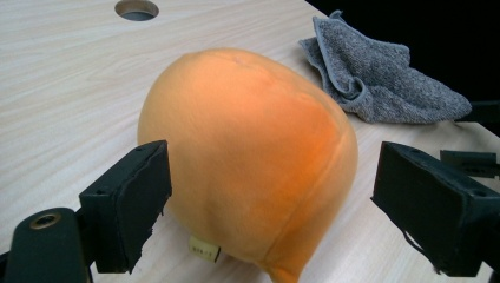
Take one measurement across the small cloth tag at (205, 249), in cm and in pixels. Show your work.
Real size ≈ 1.7 cm
Edge pixels: (189, 243), (219, 255)
Size in the image = √((219 - 189)² + (255 - 243)²) = 32 px
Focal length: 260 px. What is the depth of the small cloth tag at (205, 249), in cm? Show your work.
Depth = focal length · real size / size in the image = 260 · 1.7 / 32 = 13.8 cm
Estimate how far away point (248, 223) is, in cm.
12.2
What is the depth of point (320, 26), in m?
0.28
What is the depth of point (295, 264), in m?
0.13
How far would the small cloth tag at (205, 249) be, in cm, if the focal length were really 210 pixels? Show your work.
Depth = focal length · real size / size in the image = 210 · 1.7 / 32 = 11.2 cm
